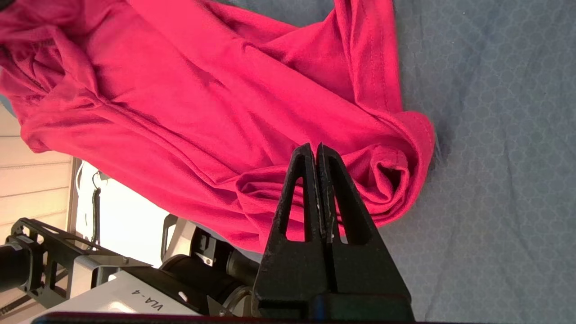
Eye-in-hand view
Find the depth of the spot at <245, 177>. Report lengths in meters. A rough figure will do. 0.21
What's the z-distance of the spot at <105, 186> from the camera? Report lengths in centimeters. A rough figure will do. 123
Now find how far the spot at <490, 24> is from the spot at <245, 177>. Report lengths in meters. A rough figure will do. 0.18
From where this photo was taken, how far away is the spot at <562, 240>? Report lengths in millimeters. 166
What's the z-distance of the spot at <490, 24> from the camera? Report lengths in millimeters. 165
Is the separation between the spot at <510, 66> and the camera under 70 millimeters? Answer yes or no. No
